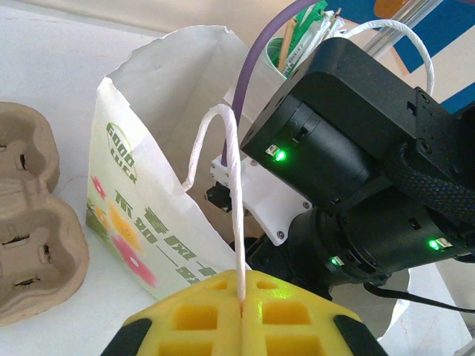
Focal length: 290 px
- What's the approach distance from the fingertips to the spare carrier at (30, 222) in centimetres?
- 16.6 cm.
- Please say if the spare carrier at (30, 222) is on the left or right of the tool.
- Left.
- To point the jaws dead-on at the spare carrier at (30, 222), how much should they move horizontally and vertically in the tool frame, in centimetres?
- 20.7 cm to the left, 9.1 cm down.
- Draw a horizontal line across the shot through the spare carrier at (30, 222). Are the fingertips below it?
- Yes.
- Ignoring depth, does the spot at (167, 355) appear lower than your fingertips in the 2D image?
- Yes.
